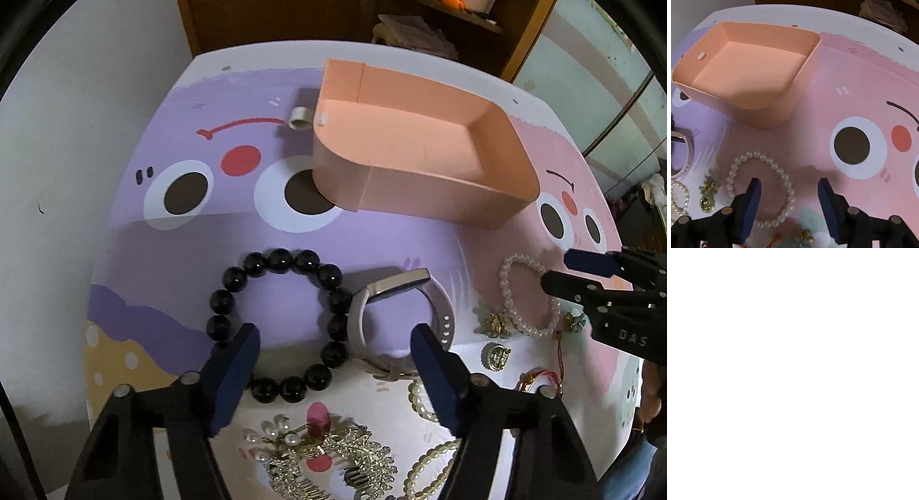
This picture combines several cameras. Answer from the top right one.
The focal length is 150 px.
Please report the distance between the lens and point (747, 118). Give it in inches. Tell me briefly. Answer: Its depth is about 5.6 inches.
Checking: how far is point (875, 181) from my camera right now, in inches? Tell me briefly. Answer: Roughly 5.3 inches.
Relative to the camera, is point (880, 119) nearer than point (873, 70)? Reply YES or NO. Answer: YES
